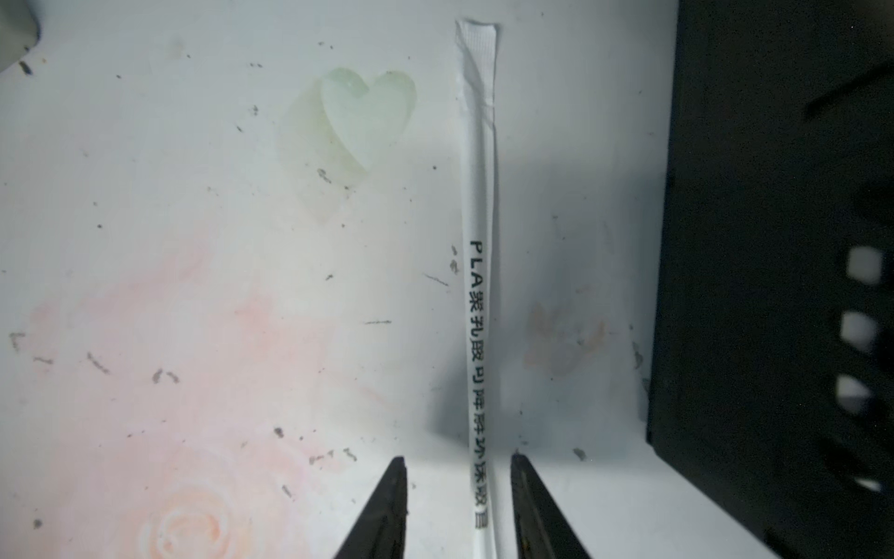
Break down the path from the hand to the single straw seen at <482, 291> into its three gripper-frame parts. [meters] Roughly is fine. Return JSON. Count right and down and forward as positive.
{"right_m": 0.01, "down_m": -0.04, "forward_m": 0.04}
